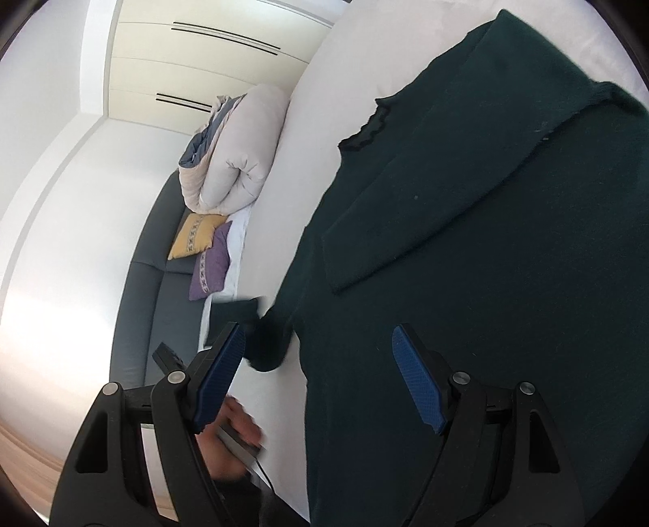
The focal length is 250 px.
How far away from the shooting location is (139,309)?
142.9 centimetres

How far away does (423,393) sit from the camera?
0.07m

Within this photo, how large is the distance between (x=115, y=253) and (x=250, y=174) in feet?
5.28

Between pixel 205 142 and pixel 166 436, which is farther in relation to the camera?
pixel 205 142

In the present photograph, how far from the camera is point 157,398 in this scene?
0.197ft

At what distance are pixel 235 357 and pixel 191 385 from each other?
3.2 cm

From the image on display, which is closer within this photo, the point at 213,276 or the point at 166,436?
the point at 166,436

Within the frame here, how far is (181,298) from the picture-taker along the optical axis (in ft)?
5.18

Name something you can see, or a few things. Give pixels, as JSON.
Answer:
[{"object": "dark green knit sweater", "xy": [487, 243]}, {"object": "white bed", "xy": [325, 121]}]

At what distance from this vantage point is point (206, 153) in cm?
111.7

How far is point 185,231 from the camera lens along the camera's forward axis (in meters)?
1.58

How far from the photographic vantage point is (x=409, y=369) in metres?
0.09

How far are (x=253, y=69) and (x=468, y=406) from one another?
265.1cm

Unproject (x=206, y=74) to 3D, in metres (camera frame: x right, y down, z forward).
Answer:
(-1.145, -1.929, 1.693)

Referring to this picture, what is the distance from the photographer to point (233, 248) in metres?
1.36

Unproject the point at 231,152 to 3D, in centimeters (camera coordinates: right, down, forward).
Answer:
(-44.4, -57.4, 106.3)

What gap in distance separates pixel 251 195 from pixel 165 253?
0.94 metres

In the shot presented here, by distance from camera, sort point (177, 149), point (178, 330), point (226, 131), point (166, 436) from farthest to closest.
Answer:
1. point (177, 149)
2. point (178, 330)
3. point (226, 131)
4. point (166, 436)
